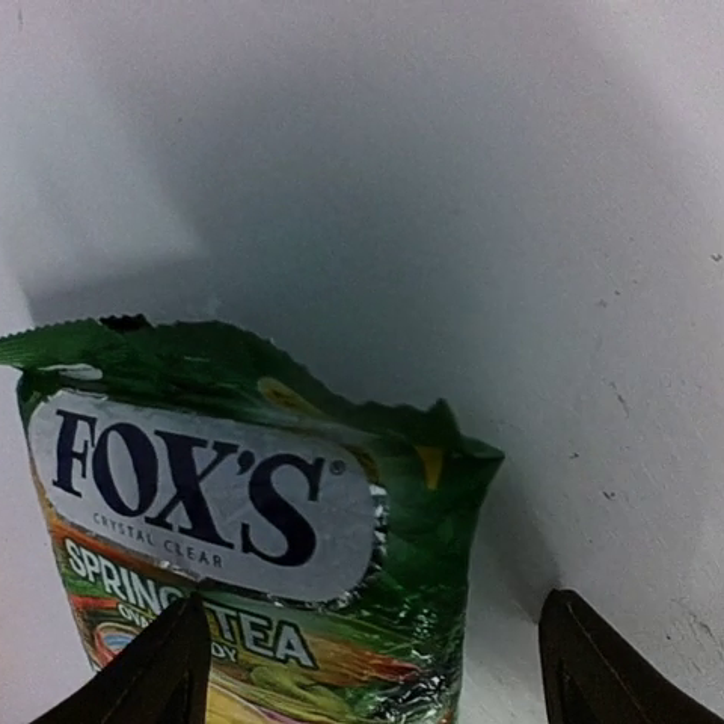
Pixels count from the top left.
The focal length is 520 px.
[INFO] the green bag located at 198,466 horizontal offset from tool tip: left: 1.3 in
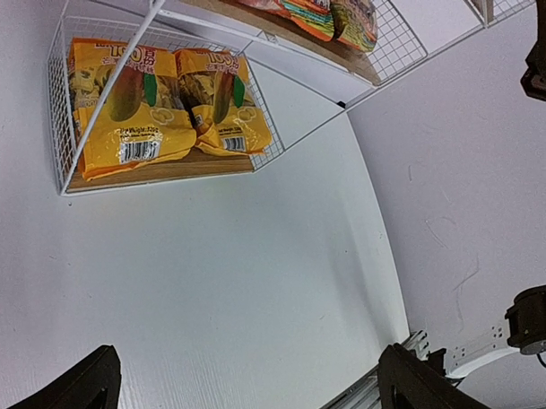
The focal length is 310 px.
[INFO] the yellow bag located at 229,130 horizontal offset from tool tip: left: 1.1 in
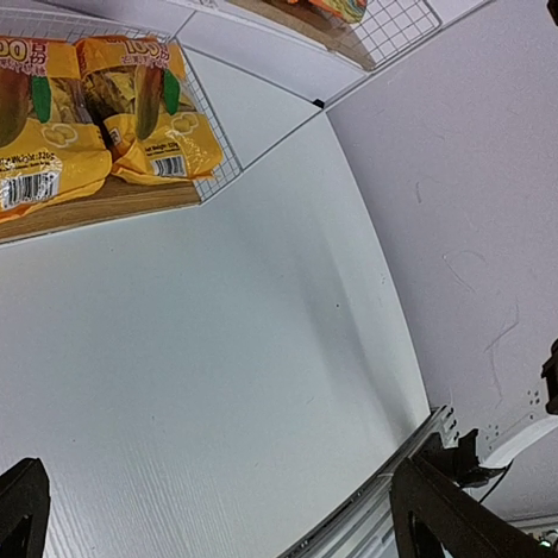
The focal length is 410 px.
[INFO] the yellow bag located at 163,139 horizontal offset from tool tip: left: 2.2 in
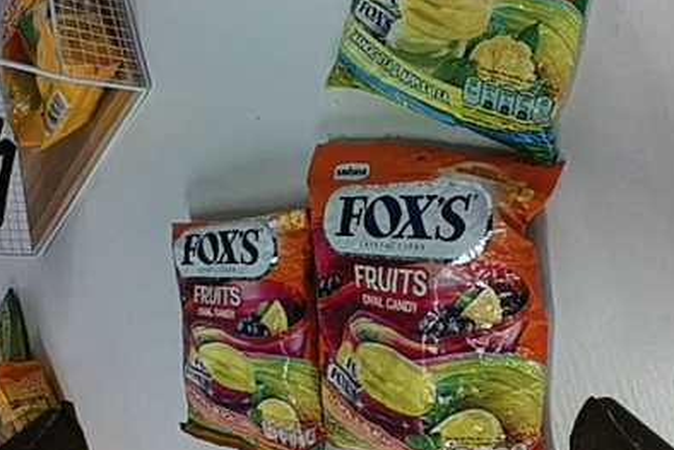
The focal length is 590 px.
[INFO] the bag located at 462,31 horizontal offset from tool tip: right: 2.4 in
